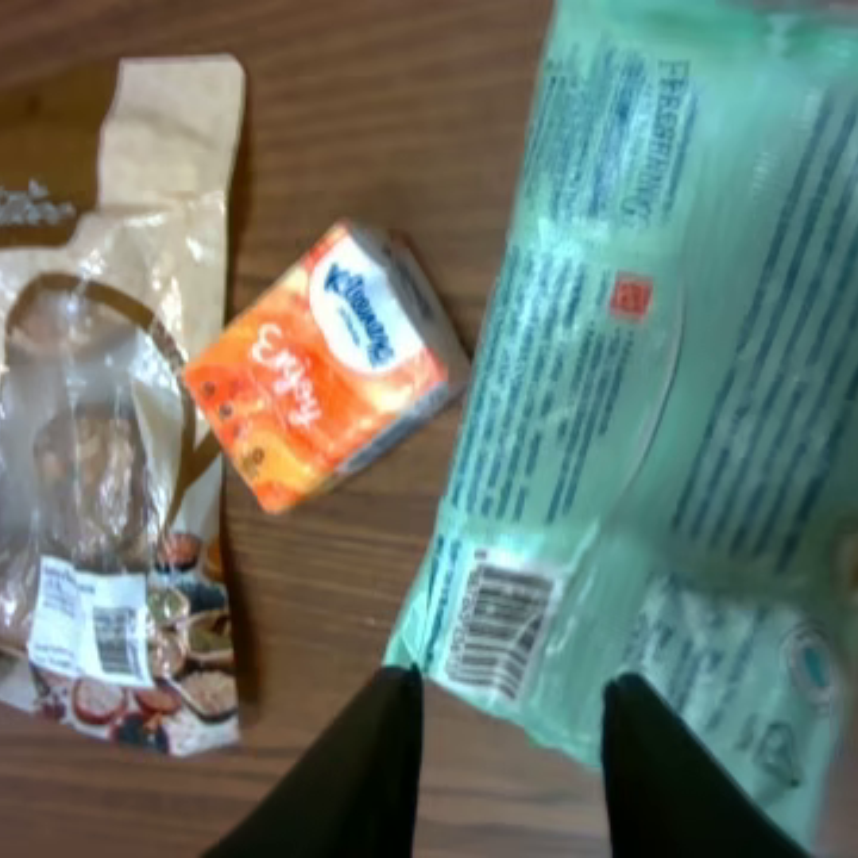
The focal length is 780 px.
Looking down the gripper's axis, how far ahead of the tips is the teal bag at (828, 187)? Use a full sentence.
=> Only counting the approach direction, the teal bag is forward of the fingertip plane by 0.024 m.
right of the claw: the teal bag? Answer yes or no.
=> yes
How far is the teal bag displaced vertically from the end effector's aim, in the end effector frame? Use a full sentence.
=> In the gripper's frame, the teal bag sits relative to its pointing line, up or down, at 0.059 m up.
